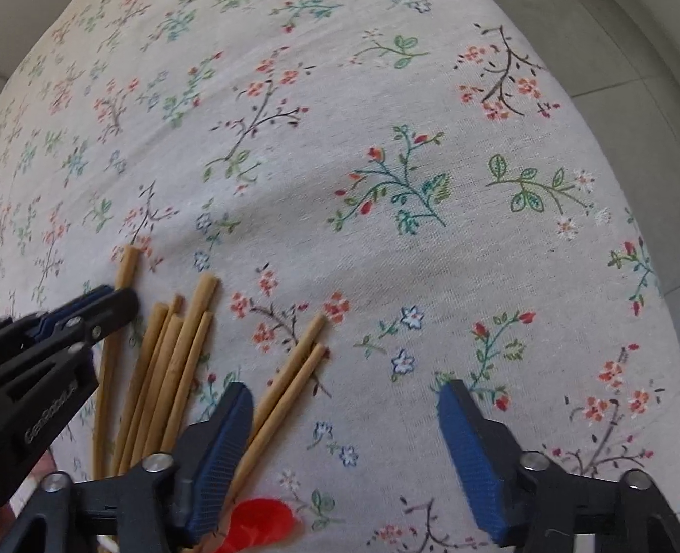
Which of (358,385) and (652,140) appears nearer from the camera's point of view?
(358,385)

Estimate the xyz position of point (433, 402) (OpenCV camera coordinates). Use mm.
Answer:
(35, 47, 133)

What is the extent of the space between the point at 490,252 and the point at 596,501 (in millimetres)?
96

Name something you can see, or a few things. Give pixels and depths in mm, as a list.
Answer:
- red plastic spoon (256, 522): 144 mm

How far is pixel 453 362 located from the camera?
13.1cm

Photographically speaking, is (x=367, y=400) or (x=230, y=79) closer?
(x=367, y=400)

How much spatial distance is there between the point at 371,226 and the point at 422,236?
2.0 centimetres

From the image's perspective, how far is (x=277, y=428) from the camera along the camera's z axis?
0.487 ft

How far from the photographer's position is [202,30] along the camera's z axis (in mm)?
189

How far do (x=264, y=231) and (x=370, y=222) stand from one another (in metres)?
0.046

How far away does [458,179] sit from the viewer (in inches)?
5.30

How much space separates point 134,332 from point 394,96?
0.172 m

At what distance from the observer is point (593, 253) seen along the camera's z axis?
11.6cm

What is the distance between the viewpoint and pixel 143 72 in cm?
20.2

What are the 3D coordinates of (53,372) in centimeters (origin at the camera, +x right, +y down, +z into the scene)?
(-11.7, 3.8, 11.7)

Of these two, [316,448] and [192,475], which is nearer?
[192,475]

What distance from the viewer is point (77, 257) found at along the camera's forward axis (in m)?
0.201

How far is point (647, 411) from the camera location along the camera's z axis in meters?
0.103
